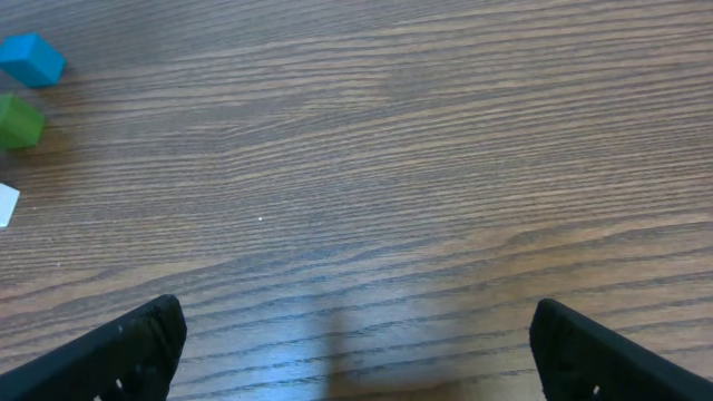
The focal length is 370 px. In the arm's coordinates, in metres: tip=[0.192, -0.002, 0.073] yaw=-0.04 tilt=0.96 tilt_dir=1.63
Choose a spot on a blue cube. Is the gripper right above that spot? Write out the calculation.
Blue cube: at (30, 60)
Spot straight below the gripper: (380, 346)
Offset right in the picture ≈ -0.261 m
Offset up in the picture ≈ 0.195 m
Picture right, in the arm's axes = (cos(yaw), sin(yaw)) = (cos(-0.04), sin(-0.04)) = (0.999, -0.040)
Picture up, in the arm's axes = (-sin(yaw), cos(yaw)) = (0.040, 0.999)
Move = offset right · picture right + offset up · picture up = -0.261 · (0.999, -0.040) + 0.195 · (0.040, 0.999) = (-0.253, 0.205) m
Goal = tip + move = (0.192, -0.002) + (-0.253, 0.205) = (-0.061, 0.203) m
Distance to move = √((-0.253)² + 0.205²) = 0.326 m
Lined up (within 0.02 m)? 0.326 ≥ 0.02, so no
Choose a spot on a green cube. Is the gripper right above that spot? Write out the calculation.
Green cube: at (20, 117)
Spot straight below the gripper: (380, 346)
Offset right in the picture ≈ -0.249 m
Offset up in the picture ≈ 0.143 m
Picture right, in the arm's axes = (cos(yaw), sin(yaw)) = (cos(-0.04), sin(-0.04)) = (0.999, -0.040)
Picture up, in the arm's axes = (-sin(yaw), cos(yaw)) = (0.040, 0.999)
Move = offset right · picture right + offset up · picture up = -0.249 · (0.999, -0.040) + 0.143 · (0.040, 0.999) = (-0.243, 0.153) m
Goal = tip + move = (0.192, -0.002) + (-0.243, 0.153) = (-0.051, 0.151) m
Distance to move = √((-0.243)² + 0.153²) = 0.287 m
Lined up (within 0.02 m)? 0.287 ≥ 0.02, so no
